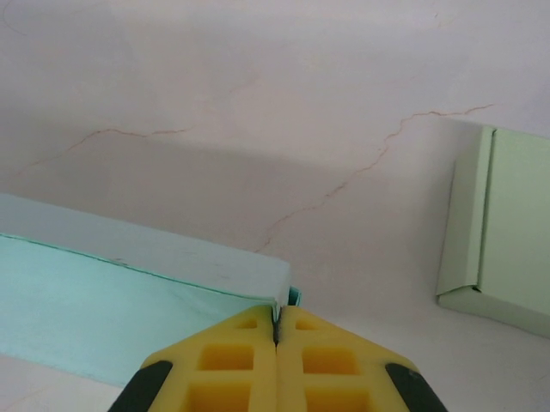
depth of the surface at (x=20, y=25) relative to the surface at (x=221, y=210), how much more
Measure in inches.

around 2.9 in

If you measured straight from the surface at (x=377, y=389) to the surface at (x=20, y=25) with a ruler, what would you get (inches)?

around 15.7 in

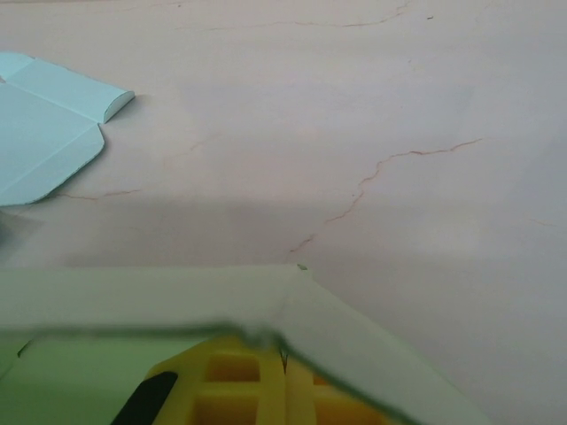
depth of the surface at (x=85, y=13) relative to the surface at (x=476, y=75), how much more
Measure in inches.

around 5.5 in

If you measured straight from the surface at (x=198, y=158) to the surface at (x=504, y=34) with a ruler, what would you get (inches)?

around 10.9 in

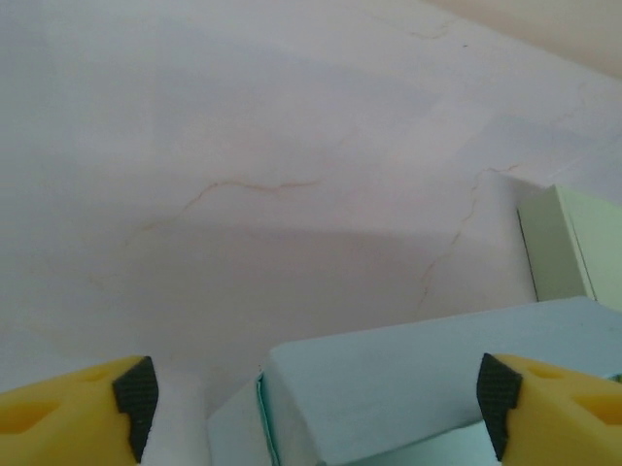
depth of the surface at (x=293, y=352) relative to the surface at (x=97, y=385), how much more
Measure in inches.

around 1.4 in

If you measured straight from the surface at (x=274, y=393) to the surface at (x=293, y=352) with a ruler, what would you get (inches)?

around 0.5 in

